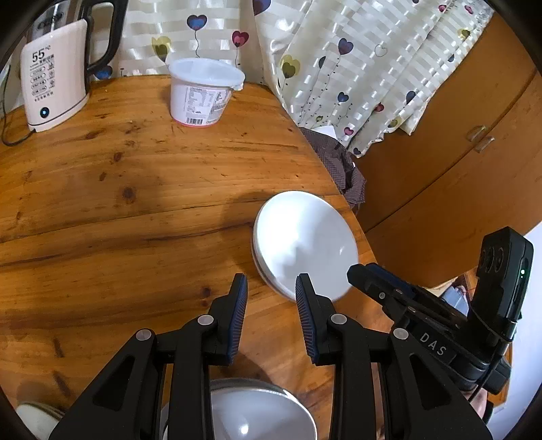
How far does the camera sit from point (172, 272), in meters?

0.178m.

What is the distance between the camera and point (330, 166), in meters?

0.646m.

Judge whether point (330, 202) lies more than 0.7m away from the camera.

No.

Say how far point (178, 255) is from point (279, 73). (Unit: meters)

0.574m.

